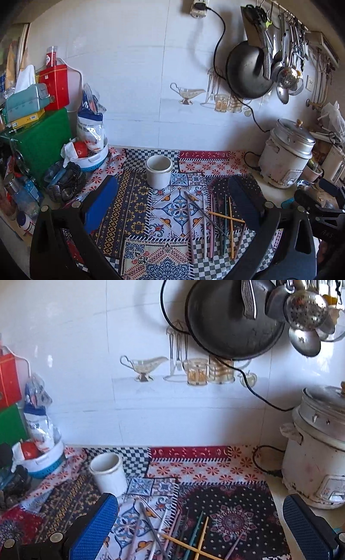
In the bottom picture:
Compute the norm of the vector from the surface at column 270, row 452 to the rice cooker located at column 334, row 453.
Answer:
Approximately 26.3 cm.
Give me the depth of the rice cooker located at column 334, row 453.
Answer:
Approximately 28.9 cm.
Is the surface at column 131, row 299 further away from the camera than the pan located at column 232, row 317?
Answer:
Yes.
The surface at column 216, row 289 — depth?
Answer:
Approximately 34.4 cm.
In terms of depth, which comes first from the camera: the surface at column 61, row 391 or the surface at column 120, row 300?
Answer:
The surface at column 120, row 300.
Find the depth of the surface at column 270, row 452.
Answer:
Approximately 54.9 cm.
